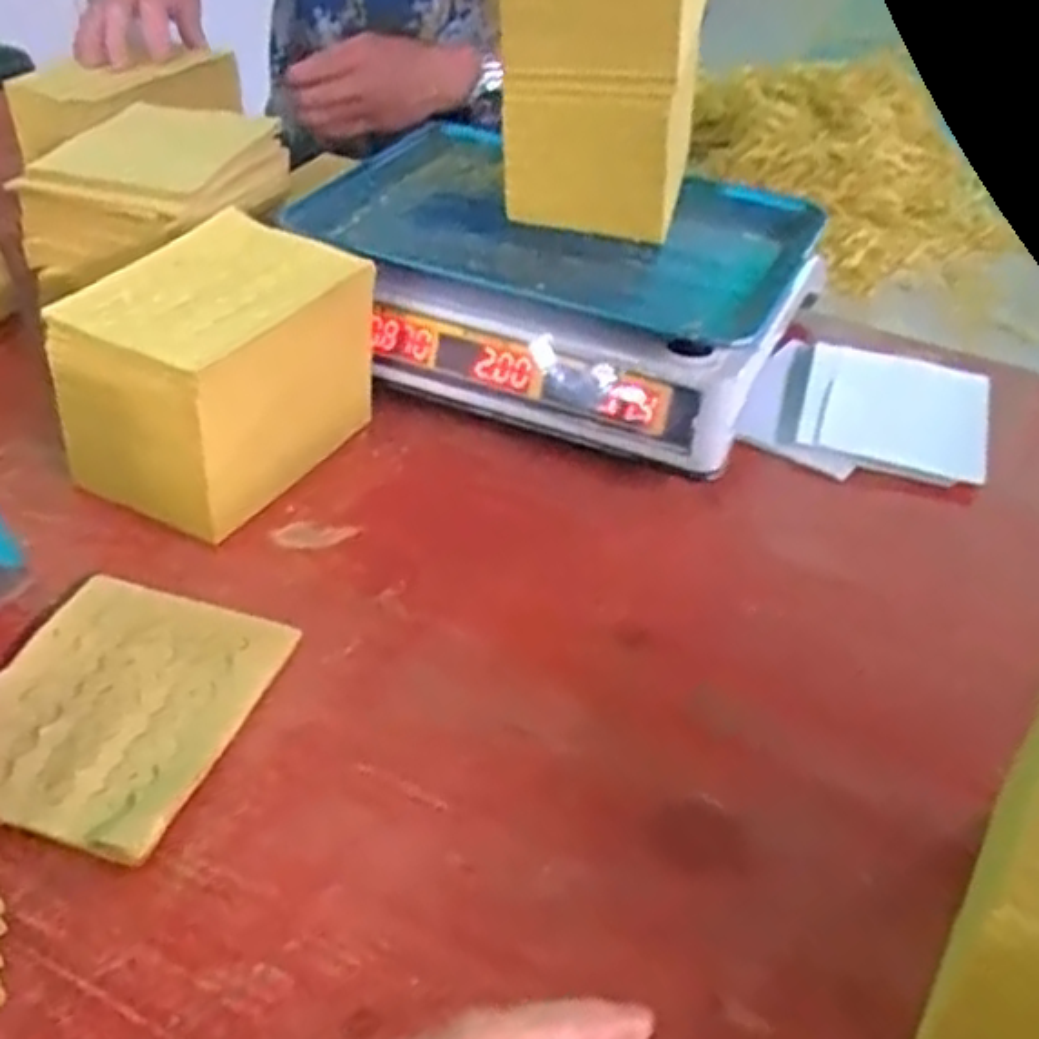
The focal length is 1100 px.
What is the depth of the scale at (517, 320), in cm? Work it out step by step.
Edge pixels: (278, 212), (788, 327)
True size ≈ 39.8 cm
Size in the image = √((788 - 278)² + (327 - 212)²) = 523 px
Distance from the camera = focal length × true size / size in the image = 1100 × 39.8 / 523 = 83.7 cm
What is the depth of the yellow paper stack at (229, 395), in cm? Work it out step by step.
Edge pixels: (218, 213), (216, 544)
True size ≈ 20.4 cm
Size in the image = √((218 - 216)² + (544 - 213)²) = 331 px
Distance from the camera = focal length × true size / size in the image = 1100 × 20.4 / 331 = 67.8 cm
